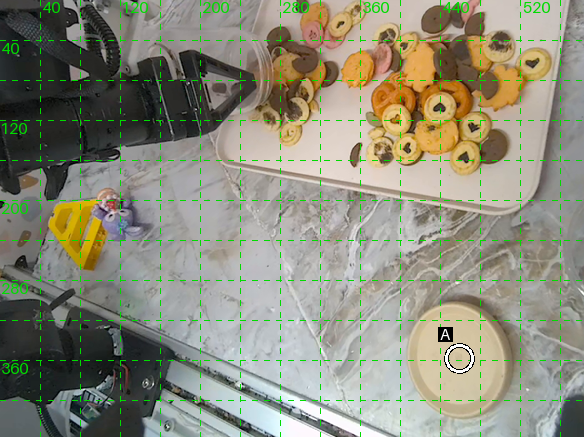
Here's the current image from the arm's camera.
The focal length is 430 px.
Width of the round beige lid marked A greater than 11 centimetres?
No.
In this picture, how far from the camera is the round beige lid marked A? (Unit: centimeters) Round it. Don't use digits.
Thirty-four centimetres.
